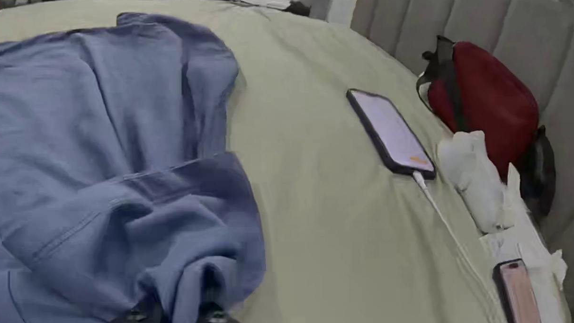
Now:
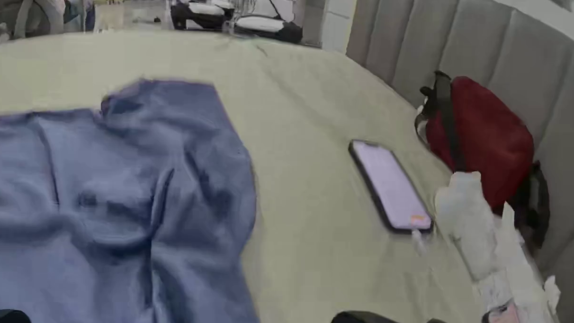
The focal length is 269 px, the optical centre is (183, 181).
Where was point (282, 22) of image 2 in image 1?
[289, 1]
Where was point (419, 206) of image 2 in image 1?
[420, 151]
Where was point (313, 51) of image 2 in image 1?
[317, 21]
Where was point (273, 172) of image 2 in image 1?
[269, 105]
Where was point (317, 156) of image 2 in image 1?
[314, 97]
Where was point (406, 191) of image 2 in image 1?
[407, 138]
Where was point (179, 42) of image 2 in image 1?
[183, 3]
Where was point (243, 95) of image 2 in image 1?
[243, 47]
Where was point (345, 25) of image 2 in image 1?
[352, 7]
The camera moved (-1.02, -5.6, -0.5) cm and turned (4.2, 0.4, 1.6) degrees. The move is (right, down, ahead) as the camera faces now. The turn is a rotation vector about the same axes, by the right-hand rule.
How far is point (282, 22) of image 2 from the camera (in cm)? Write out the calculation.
Same point in image 1: (289, 1)
Lens distortion: too large to triangulate
Depth ≈ 231.0 cm
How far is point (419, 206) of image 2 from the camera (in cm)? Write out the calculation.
Same point in image 1: (420, 151)
Lens distortion: too large to triangulate
Depth ≈ 25.2 cm
